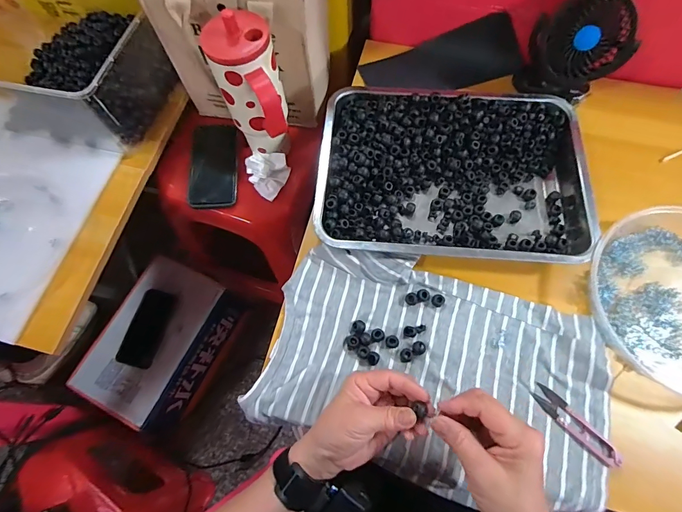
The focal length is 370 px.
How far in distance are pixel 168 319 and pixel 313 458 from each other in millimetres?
570

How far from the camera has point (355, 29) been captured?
2.202ft

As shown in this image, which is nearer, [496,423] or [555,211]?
[496,423]

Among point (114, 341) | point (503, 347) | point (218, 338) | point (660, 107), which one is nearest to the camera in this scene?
point (503, 347)

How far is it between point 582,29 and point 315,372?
54.8 cm

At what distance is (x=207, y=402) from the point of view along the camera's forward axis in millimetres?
908

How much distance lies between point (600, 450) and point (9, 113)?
959 mm

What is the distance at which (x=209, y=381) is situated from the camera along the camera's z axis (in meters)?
0.91

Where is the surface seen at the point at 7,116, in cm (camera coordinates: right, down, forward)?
(-55.1, -23.0, 60.4)

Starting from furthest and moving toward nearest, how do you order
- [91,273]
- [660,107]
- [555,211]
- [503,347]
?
[660,107] > [91,273] > [555,211] > [503,347]

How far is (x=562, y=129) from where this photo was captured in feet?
1.67

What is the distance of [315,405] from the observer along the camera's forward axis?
417 mm

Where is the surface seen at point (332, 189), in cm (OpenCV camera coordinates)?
(-1.1, -8.9, 48.7)

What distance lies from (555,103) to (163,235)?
895 mm

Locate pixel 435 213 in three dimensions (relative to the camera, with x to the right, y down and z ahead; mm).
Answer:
(128, -57, 494)

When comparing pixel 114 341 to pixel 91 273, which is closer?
pixel 91 273

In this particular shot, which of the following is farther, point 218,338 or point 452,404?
point 218,338

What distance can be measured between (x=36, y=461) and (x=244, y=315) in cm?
47.0

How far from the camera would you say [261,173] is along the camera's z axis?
603 millimetres

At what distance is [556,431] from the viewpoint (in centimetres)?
39.7

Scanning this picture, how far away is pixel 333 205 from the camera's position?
1.539 feet

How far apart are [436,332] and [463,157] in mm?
241

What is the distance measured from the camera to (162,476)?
833mm
